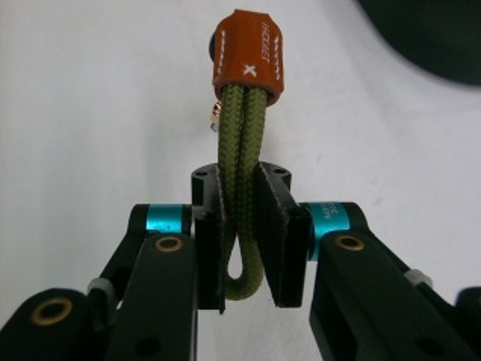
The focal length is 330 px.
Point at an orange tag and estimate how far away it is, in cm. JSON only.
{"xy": [247, 61], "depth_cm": 9.2}
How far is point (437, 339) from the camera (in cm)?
4.4
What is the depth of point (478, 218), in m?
0.21
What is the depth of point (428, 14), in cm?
29.2
